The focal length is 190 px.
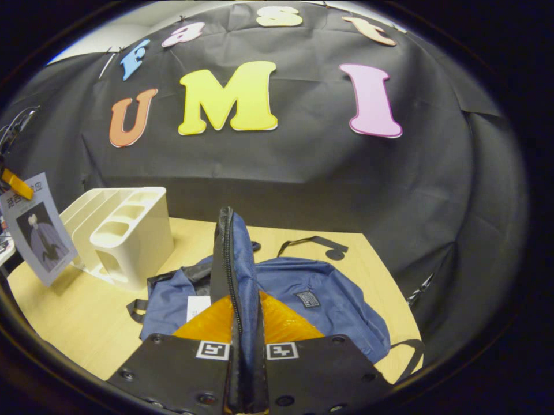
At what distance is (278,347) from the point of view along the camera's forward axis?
0.06m

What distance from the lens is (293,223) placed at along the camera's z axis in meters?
0.62

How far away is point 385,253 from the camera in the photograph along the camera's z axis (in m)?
0.59

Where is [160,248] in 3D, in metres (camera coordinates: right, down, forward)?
(-0.272, 0.105, 0.378)

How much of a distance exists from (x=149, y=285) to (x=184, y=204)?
429mm

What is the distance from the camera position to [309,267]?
0.36 m

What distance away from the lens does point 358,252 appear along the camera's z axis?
20.28 inches

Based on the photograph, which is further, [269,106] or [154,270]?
[269,106]

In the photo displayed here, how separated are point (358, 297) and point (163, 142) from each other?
78.3 cm

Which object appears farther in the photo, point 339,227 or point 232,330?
point 339,227

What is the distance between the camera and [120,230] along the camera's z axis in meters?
0.30

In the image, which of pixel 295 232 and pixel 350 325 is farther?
pixel 295 232

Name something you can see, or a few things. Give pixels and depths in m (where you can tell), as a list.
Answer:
- blue schoolbag (330, 300): 0.283 m
- table (71, 311)
- bookshelf (128, 230): 0.266 m
- white book (198, 305)

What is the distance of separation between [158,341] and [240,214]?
0.59 metres

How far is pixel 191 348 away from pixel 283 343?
1.57 inches

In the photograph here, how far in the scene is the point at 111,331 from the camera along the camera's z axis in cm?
16.1

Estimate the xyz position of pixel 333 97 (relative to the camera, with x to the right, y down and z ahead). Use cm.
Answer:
(18.3, -37.0, 46.0)

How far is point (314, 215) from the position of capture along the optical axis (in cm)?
60.4
